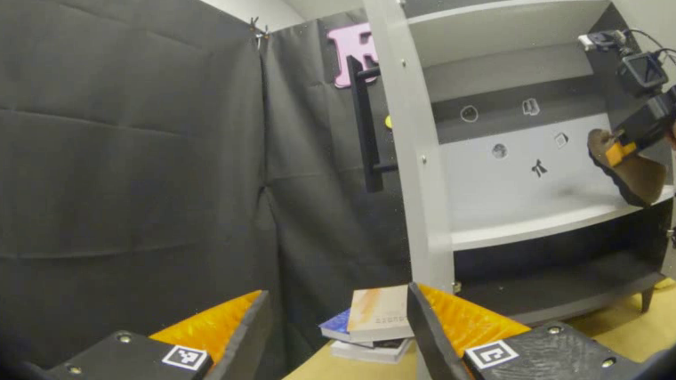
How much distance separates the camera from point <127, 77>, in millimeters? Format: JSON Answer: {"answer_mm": 709}
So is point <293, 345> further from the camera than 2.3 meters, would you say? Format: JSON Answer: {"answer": false}
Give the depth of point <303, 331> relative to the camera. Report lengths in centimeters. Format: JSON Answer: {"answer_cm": 123.8}
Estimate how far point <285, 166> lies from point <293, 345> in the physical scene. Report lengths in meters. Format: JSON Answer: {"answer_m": 1.048}
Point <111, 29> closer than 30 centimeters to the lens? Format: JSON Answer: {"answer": false}
